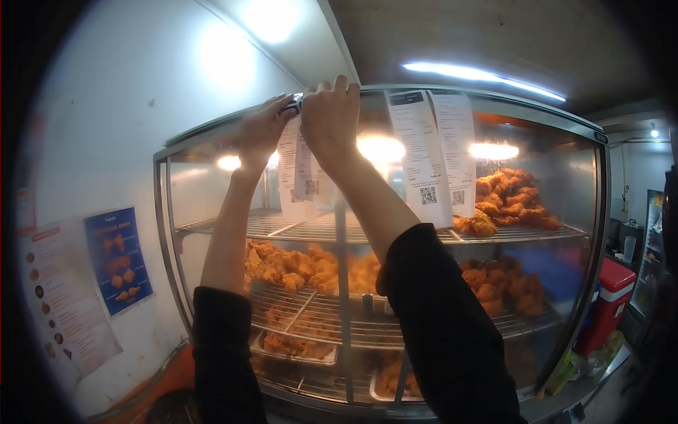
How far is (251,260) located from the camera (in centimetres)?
69.9

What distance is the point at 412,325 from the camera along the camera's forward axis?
0.168 m

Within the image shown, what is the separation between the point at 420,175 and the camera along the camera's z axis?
0.256m

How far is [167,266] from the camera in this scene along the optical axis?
1.511 ft

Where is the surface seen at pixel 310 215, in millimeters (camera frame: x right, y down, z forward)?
(-61, -8, 328)

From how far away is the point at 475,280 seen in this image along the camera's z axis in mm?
521

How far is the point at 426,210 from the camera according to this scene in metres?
0.258

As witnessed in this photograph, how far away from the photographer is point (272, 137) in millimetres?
264

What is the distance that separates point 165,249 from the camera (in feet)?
1.495

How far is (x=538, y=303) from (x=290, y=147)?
0.653 m

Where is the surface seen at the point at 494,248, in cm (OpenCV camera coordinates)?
(66.0, 12.7, 83.3)

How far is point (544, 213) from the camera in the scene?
14.17 inches

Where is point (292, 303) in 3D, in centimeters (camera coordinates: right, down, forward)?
(-20.0, 28.8, 69.7)
